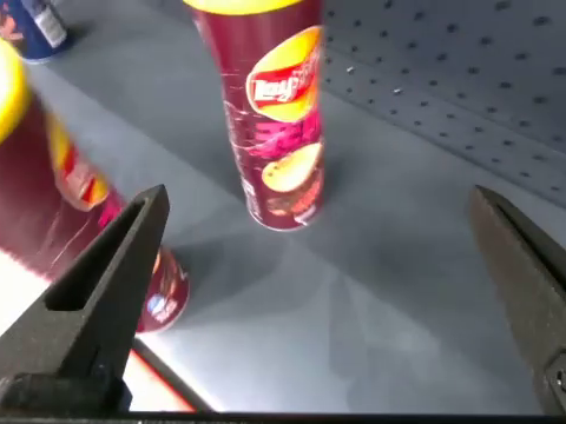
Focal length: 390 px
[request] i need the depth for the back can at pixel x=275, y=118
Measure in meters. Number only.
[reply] 0.192
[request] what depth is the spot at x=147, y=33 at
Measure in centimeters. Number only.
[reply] 46.2
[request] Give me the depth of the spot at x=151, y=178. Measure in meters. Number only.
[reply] 0.353
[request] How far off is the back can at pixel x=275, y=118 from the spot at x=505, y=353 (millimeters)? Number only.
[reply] 218
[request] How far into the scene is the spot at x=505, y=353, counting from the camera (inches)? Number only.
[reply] 10.2
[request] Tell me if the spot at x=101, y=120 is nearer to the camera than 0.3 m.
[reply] no
